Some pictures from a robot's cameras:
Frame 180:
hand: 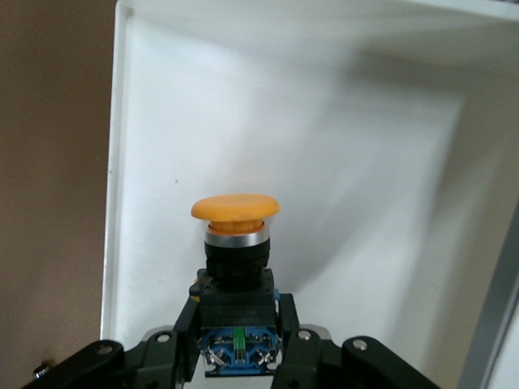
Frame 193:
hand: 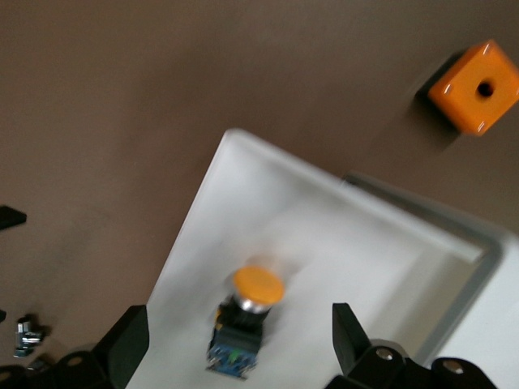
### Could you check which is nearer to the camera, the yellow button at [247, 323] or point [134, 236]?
yellow button at [247, 323]

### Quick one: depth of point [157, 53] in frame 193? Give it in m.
0.405

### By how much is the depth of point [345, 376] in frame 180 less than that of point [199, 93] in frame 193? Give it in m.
0.316

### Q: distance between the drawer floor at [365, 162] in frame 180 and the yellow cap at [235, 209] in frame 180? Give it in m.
0.075

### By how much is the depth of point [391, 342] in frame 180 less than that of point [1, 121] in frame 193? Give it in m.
0.232

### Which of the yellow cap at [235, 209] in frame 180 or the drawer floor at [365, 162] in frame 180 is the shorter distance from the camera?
yellow cap

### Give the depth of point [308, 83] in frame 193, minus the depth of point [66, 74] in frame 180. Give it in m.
0.066

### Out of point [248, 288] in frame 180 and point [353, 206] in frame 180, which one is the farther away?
point [353, 206] in frame 180

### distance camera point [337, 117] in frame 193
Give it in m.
0.432

